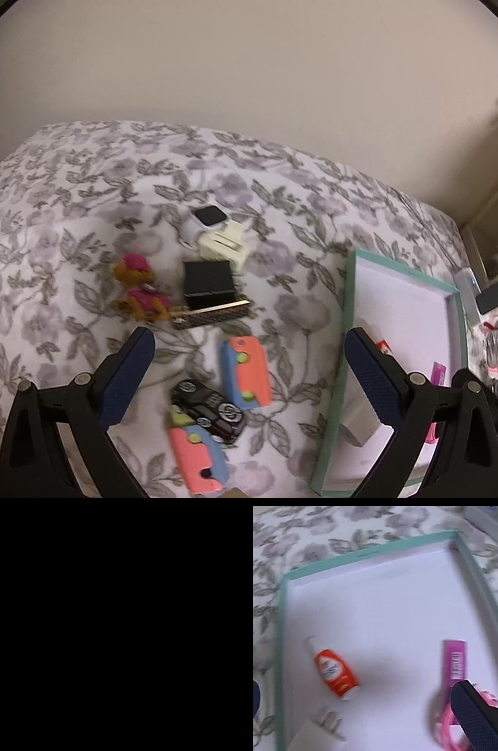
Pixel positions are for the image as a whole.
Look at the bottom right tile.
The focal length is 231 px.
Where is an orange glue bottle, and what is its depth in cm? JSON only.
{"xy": [336, 675], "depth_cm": 21.1}
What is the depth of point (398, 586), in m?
0.27
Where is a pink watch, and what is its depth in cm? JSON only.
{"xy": [454, 731], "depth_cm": 17.3}
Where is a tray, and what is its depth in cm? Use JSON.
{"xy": [279, 634], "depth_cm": 24.9}
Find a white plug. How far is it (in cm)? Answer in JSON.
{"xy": [316, 746], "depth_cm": 17.6}
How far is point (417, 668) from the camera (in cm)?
21.3
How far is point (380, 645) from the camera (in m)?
0.24
